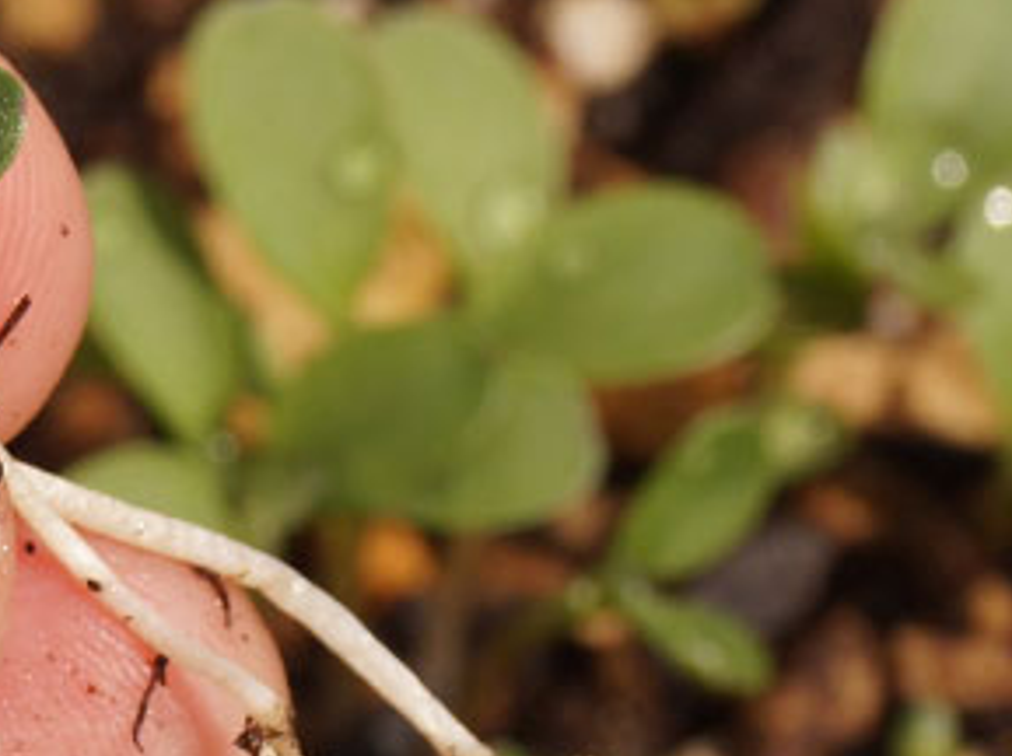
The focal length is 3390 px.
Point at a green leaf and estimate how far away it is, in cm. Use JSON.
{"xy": [439, 428], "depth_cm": 14.0}
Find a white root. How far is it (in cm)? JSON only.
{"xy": [271, 708], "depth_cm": 12.3}
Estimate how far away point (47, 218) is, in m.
0.121
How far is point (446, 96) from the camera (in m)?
0.156
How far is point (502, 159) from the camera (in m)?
0.156
